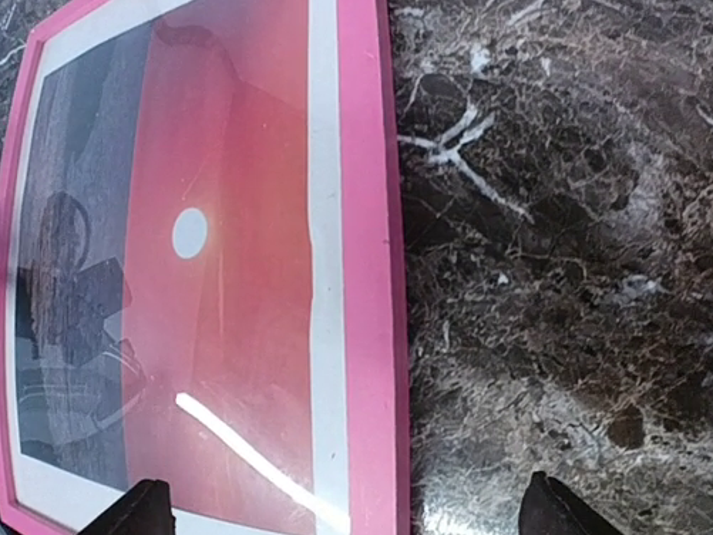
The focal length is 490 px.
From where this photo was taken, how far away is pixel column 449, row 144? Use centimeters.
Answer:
20.4 cm
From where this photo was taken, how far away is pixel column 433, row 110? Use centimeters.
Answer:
20.9 cm
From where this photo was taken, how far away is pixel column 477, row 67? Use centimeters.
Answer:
20.2 cm
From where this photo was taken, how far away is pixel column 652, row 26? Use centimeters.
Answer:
17.1 cm
